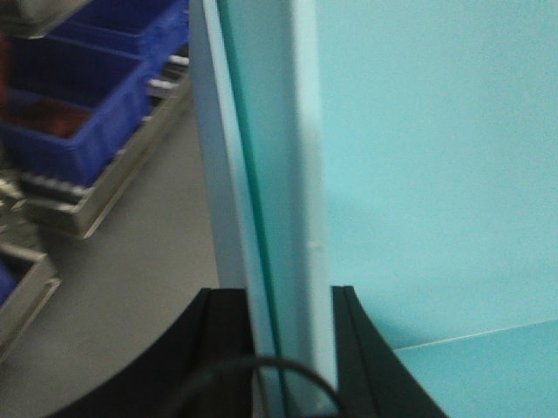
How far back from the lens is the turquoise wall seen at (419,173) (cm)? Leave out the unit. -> 20.7
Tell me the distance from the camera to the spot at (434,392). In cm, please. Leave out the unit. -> 22.1
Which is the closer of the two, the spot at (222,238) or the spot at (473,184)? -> spot at (222,238)
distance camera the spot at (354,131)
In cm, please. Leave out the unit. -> 19.9
